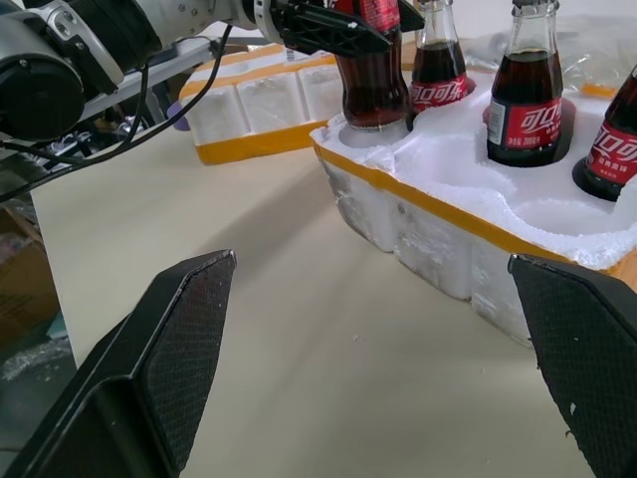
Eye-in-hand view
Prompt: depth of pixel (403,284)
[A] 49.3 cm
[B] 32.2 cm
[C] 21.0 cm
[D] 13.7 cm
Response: [B] 32.2 cm

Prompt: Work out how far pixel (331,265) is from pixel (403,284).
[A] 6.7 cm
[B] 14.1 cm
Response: [A] 6.7 cm

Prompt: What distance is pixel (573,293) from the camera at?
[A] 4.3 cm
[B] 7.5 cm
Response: [B] 7.5 cm

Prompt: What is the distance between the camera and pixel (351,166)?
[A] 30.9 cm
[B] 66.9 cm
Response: [A] 30.9 cm

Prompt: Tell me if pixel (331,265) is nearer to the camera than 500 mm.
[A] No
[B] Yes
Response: [B] Yes

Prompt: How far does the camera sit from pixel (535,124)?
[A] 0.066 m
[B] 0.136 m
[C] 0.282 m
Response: [C] 0.282 m

